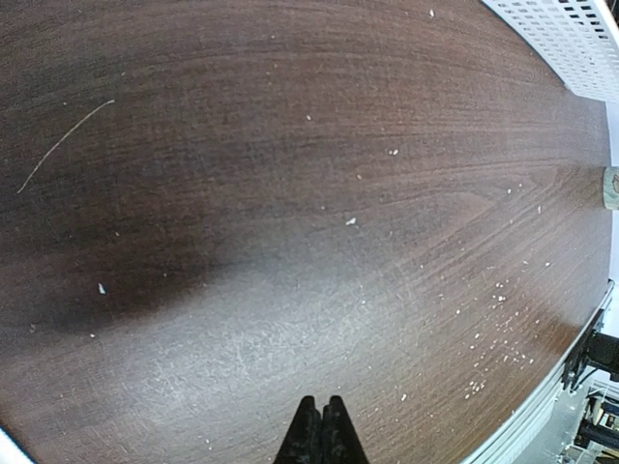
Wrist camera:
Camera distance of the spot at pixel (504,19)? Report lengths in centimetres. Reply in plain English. Looking through the camera, the spot at pixel (504,19) is about 21.3cm away.
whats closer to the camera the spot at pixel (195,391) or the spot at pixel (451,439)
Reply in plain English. Between the spot at pixel (195,391) and the spot at pixel (451,439), the one that comes first in depth is the spot at pixel (195,391).
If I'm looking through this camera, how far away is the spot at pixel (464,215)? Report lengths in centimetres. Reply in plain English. In this image, the depth of the spot at pixel (464,215) is roughly 20.8cm.
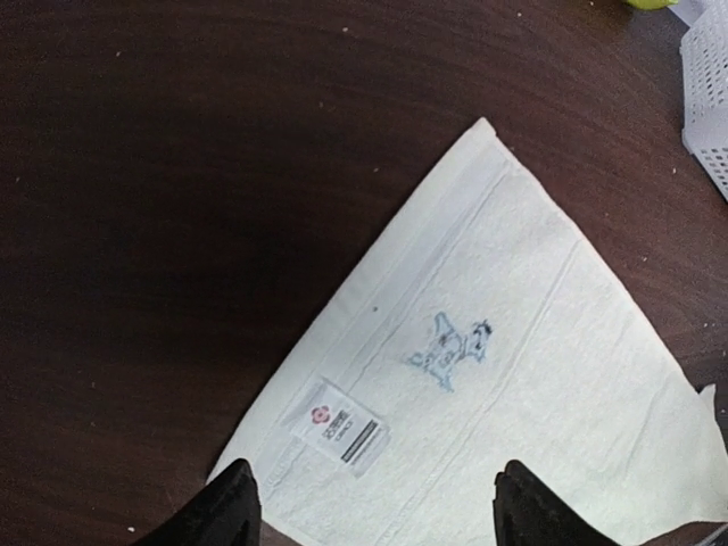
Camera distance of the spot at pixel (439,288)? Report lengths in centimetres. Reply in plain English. Looking through the camera, the spot at pixel (439,288) is about 19.4cm away.
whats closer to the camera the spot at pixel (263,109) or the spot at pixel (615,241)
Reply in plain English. Between the spot at pixel (263,109) and the spot at pixel (615,241), the one that comes first in depth is the spot at pixel (263,109).
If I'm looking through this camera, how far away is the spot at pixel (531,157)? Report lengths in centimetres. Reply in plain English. In this image, the depth of the spot at pixel (531,157) is roughly 21.7cm.
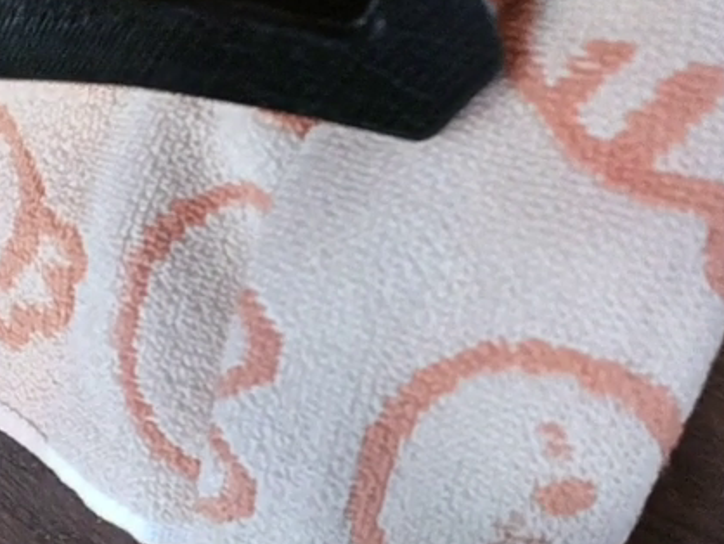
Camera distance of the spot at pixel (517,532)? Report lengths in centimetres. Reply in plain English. Looking through the camera, the spot at pixel (517,532) is about 6.9cm away.
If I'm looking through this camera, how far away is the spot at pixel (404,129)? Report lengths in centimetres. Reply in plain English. In this image, the depth of the spot at pixel (404,129) is roughly 6.3cm.
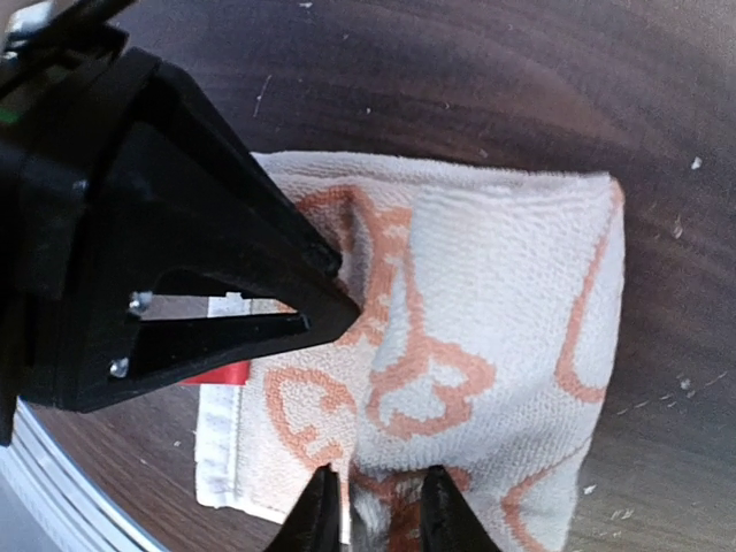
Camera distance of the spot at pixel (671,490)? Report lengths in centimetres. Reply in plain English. Looking through the camera, the spot at pixel (671,490) is about 10.1cm away.
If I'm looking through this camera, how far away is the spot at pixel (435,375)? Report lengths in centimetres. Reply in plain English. In this image, the depth of the spot at pixel (435,375) is roughly 9.9cm.
